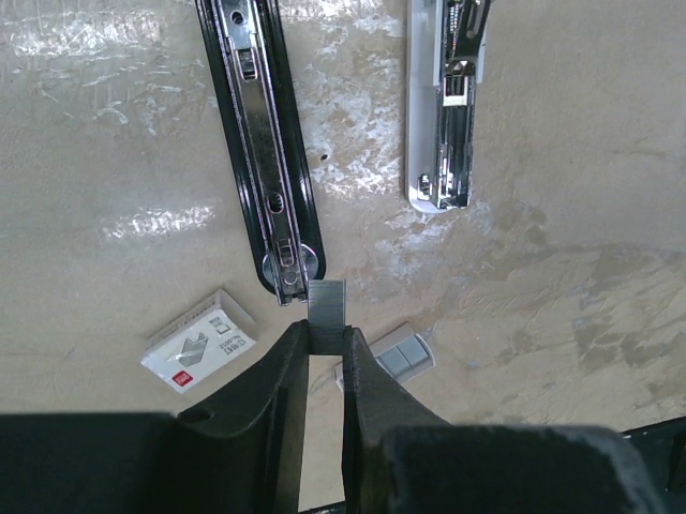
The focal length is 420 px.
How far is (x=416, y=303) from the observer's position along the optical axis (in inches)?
9.79

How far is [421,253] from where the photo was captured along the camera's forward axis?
234mm

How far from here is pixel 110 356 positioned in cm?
23.1

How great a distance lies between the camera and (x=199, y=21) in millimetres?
165

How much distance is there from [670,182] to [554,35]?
0.12 metres

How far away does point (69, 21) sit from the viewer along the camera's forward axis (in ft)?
0.54

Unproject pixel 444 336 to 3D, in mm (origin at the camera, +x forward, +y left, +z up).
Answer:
(263, -59, -48)

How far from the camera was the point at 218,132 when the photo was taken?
19.0 centimetres

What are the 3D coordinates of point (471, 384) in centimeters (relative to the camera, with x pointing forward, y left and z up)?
(28.5, -8.3, -8.5)

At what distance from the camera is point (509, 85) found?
201mm

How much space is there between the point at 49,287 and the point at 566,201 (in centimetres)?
27.9

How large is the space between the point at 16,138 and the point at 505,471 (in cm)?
22.4

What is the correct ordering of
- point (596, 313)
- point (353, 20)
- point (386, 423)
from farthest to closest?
point (596, 313), point (353, 20), point (386, 423)

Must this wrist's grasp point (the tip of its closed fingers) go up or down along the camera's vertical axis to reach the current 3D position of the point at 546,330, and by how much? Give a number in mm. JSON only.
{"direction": "down", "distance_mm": 22}

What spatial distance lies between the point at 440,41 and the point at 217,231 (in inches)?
5.25

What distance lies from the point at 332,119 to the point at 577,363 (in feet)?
0.79

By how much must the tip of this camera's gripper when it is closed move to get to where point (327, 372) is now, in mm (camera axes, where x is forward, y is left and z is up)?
(112, 6, -45)

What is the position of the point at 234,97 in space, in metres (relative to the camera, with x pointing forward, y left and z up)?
(0.158, 0.044, 0.062)

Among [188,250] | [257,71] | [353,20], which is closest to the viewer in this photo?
[257,71]

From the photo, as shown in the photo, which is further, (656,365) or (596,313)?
(656,365)

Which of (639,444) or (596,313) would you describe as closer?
(596,313)

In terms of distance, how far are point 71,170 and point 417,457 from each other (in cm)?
21.1

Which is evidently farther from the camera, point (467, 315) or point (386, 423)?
point (467, 315)

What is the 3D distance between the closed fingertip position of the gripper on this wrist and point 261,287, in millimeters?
89

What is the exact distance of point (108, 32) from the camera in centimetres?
16.7

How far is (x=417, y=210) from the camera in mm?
222

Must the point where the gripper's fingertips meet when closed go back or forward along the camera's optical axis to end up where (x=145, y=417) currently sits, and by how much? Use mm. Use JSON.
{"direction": "back", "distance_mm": 115}
